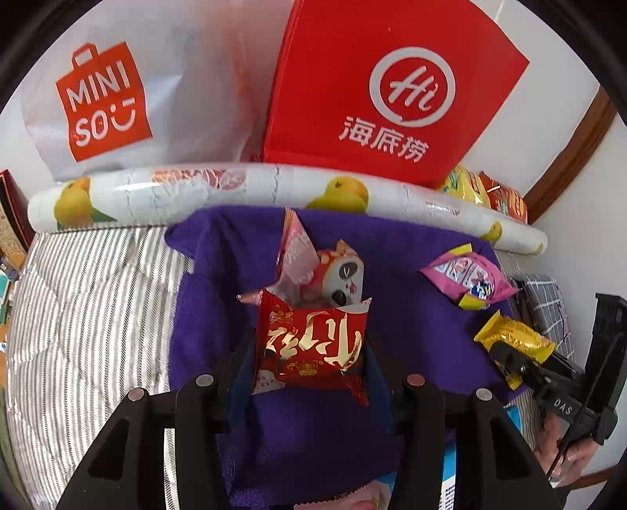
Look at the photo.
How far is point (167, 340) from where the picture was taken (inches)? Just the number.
6.0

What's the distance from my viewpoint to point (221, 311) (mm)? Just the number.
146

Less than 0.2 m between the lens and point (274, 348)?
yes

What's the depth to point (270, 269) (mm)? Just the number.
196

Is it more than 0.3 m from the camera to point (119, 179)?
no

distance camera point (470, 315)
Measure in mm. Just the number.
234

